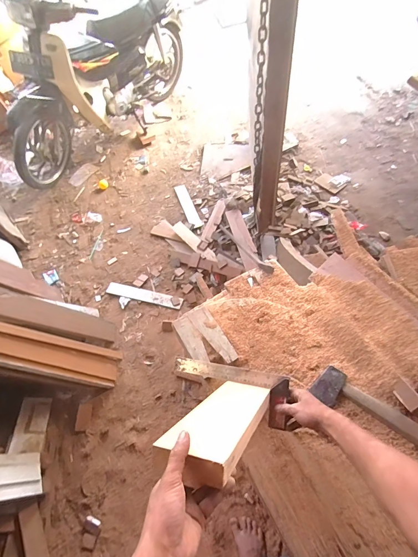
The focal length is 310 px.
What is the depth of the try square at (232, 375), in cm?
77.7
